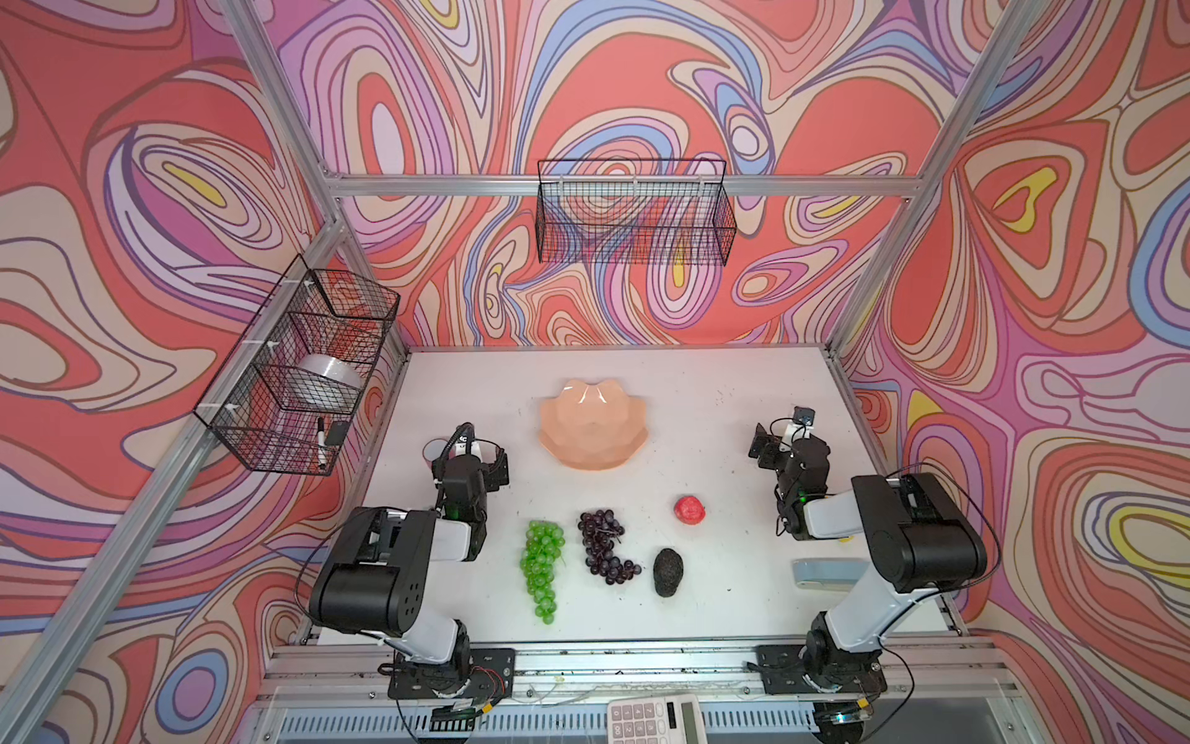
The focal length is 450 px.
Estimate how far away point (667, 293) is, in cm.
116.2
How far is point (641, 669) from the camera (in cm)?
76.4
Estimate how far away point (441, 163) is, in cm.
90.8
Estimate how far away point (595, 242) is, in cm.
104.5
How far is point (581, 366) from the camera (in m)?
1.270
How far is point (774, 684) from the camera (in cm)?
73.9
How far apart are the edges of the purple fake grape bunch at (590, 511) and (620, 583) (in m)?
0.138
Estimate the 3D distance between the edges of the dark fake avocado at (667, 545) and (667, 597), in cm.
8.8
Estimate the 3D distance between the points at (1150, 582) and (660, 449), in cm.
72.2
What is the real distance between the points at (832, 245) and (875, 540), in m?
0.771
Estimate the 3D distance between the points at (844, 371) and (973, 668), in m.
0.715
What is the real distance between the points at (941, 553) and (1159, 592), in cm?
32.6
